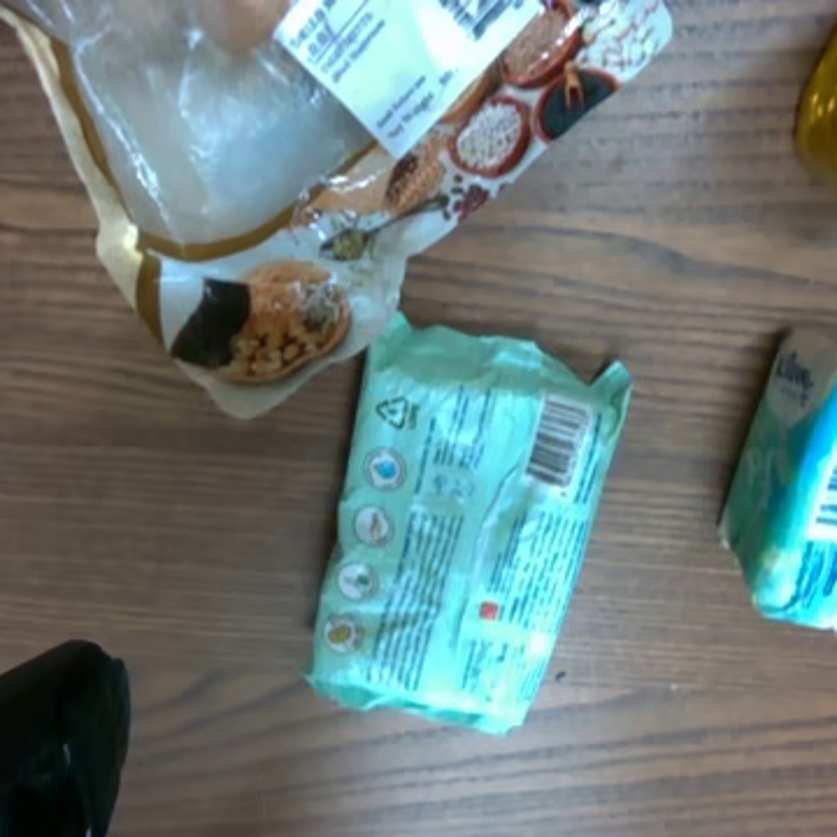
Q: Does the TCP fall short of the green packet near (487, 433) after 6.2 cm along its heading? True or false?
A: true
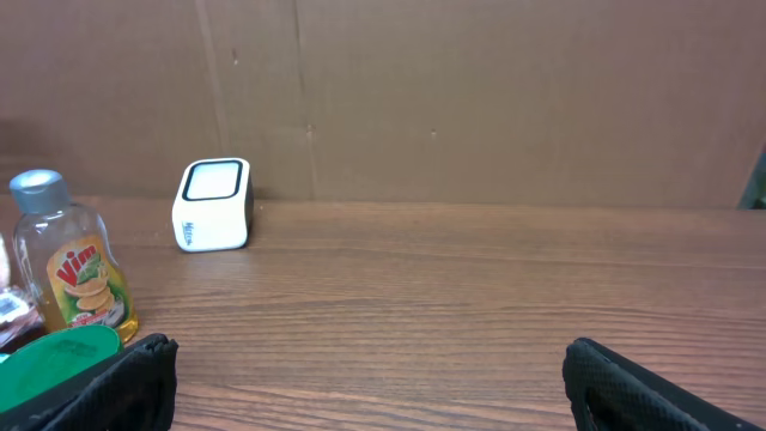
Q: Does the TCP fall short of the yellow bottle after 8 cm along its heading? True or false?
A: true
